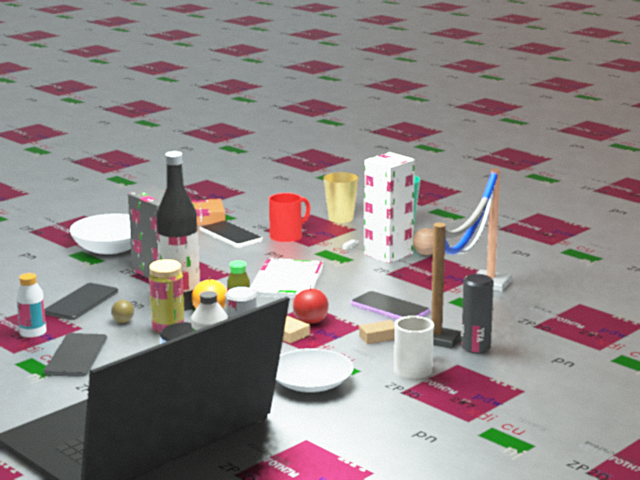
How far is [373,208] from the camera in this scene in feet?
8.938

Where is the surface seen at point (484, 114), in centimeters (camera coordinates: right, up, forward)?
(47.6, 36.3, 381.5)

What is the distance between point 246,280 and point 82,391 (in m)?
0.396

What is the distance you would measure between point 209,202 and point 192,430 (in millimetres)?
1094

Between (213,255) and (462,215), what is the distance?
1.969ft

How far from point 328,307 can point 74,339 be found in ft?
1.531

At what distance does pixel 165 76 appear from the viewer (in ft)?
14.012

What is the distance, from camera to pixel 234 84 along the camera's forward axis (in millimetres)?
4166

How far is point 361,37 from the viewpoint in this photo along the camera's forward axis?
481.2cm

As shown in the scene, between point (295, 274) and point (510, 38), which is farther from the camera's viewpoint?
point (510, 38)

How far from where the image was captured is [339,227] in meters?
2.938

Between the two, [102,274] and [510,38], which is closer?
[102,274]

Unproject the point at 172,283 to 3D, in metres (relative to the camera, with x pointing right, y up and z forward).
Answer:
(-0.266, -0.078, 2.375)

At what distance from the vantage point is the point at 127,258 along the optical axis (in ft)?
9.086

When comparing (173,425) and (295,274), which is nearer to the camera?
(173,425)

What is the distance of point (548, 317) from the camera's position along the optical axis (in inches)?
97.40

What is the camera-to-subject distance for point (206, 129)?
3.685 metres
